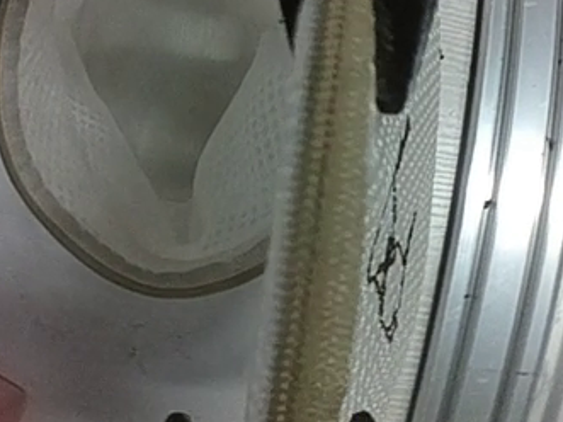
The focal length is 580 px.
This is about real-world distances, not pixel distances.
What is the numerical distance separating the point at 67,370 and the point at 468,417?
0.216 meters

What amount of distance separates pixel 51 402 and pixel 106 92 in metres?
0.175

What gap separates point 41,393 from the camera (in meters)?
0.301

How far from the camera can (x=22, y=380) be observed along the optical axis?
0.301 m

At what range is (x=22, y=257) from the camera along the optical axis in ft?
0.976

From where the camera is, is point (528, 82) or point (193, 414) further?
point (193, 414)

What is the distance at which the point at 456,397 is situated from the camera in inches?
11.19

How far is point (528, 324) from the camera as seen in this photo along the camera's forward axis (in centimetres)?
28.0

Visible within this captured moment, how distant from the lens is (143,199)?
0.921 feet

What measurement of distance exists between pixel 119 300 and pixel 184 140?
0.298 ft

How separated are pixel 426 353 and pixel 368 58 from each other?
0.259 metres

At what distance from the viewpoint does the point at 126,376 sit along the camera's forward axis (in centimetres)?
29.8

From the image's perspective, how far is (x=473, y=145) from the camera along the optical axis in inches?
11.15

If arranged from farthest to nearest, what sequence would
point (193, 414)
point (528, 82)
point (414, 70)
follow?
point (193, 414) → point (528, 82) → point (414, 70)

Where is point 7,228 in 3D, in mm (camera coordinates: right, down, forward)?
(-151, 13, 297)

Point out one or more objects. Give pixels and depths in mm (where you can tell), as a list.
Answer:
- small black drawing (392,256)
- metal rail (529,171): 279 mm

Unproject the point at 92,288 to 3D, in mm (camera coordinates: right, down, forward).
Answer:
(-100, 42, 297)

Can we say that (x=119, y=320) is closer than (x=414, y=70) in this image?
No
